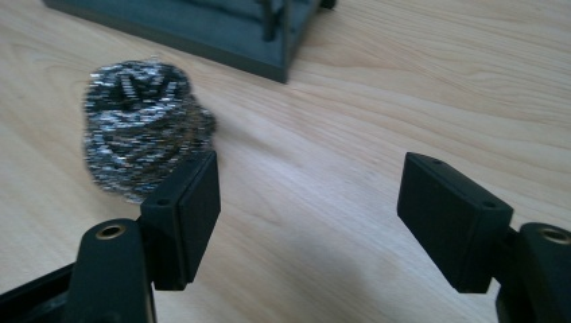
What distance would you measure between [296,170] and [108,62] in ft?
0.526

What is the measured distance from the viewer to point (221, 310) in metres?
0.124

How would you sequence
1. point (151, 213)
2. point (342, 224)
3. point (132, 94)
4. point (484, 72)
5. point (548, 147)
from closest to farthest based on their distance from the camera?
1. point (151, 213)
2. point (132, 94)
3. point (342, 224)
4. point (548, 147)
5. point (484, 72)

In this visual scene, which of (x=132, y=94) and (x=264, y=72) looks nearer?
(x=132, y=94)

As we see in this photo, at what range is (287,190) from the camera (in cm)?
15.2

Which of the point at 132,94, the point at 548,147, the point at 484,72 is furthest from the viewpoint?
the point at 484,72

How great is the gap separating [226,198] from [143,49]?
0.141 metres

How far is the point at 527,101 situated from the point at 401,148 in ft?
0.297

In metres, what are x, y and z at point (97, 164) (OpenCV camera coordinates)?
(-0.075, 0.001, 0.117)

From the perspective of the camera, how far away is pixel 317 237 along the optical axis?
139 millimetres

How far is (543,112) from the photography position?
0.575 ft

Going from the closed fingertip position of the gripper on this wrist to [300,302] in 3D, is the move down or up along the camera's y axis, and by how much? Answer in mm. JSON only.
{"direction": "down", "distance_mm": 54}

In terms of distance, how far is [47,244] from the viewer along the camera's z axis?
0.462ft

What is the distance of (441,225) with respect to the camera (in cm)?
7.4

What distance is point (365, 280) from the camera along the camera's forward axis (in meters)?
0.129

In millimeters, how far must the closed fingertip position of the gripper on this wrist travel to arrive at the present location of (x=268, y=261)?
48

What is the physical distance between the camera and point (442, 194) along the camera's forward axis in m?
0.074

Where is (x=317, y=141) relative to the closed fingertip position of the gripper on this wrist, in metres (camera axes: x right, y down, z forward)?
(0.009, -0.018, 0.055)

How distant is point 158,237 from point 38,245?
0.120 m

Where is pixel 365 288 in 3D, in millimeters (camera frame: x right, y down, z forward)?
(35, 56, 127)

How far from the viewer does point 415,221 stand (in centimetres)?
8.5

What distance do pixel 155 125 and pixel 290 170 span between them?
0.238ft

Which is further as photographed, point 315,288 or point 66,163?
point 66,163

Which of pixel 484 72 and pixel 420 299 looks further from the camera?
pixel 484 72

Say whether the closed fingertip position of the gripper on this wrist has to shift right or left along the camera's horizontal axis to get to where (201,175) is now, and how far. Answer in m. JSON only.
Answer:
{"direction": "left", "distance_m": 0.031}

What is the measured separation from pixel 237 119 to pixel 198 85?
0.041 m

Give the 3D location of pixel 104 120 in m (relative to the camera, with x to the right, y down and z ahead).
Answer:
(-0.068, -0.015, 0.109)
